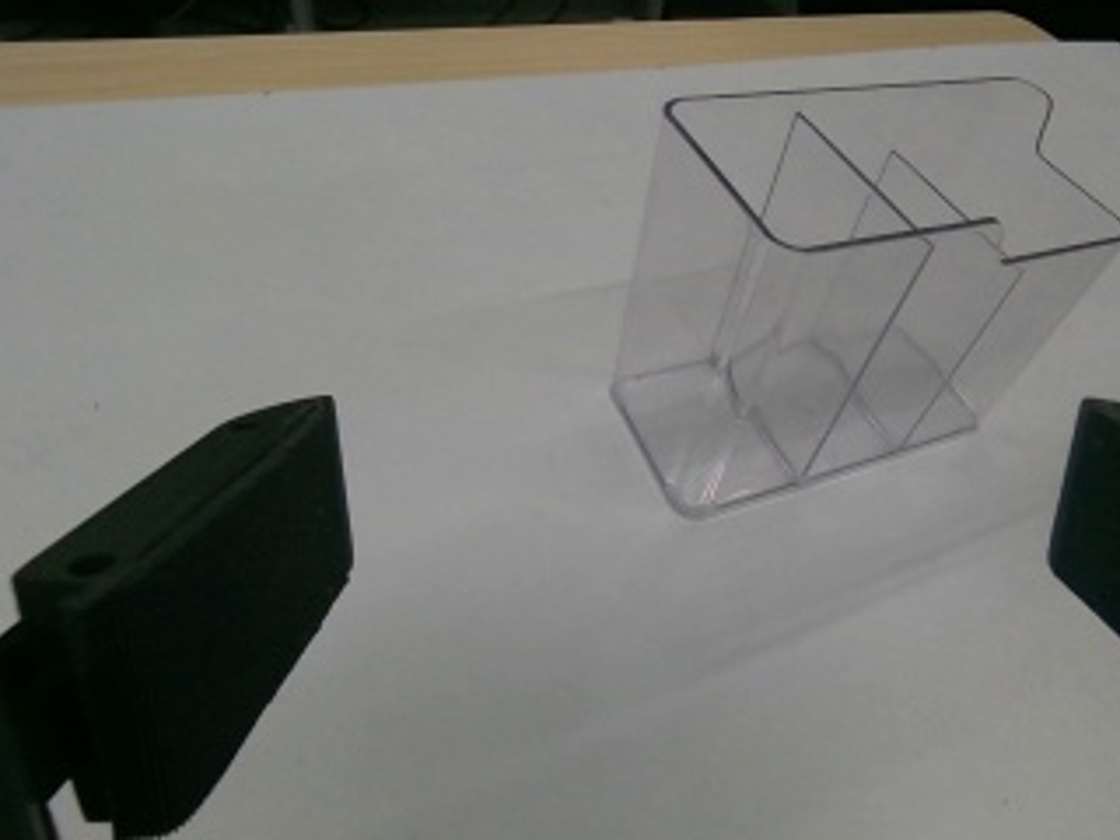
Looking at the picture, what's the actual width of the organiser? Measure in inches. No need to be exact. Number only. 5
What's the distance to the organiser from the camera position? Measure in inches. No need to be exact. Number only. 7
